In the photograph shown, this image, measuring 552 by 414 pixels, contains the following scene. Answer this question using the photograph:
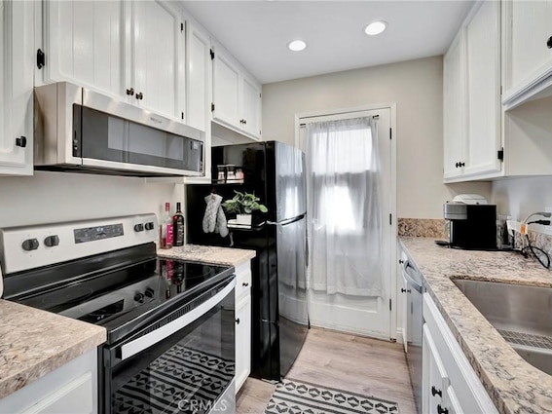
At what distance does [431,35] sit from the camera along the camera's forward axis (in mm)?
2168

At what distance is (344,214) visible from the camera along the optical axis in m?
2.71

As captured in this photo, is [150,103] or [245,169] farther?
[245,169]

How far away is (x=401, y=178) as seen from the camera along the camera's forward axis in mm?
2628

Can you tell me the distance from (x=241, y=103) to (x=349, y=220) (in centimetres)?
144

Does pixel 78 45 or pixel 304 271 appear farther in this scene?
pixel 304 271

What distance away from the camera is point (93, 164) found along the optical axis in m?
1.05

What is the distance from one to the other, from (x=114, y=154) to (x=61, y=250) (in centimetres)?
54

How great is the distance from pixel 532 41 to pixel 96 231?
6.97 feet

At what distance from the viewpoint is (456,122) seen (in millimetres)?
2146

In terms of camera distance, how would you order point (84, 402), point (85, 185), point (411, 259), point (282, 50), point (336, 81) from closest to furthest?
1. point (84, 402)
2. point (85, 185)
3. point (411, 259)
4. point (282, 50)
5. point (336, 81)

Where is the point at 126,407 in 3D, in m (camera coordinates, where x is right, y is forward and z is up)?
(-0.47, 0.88, -0.63)

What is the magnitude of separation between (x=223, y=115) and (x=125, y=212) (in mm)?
1027

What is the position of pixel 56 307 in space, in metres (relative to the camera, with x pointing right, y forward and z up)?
(-0.80, 1.01, -0.37)

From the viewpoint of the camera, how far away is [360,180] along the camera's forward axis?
8.74 feet

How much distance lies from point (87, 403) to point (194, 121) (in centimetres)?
152

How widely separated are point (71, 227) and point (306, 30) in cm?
192

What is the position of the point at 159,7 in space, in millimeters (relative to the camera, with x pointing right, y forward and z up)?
(-641, 1540, 1091)

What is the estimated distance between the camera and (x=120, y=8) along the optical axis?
4.29 feet

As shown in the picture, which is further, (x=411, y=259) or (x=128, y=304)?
(x=411, y=259)

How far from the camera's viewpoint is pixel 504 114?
148 cm

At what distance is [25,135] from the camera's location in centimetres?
96

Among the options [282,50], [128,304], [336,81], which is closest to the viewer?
[128,304]
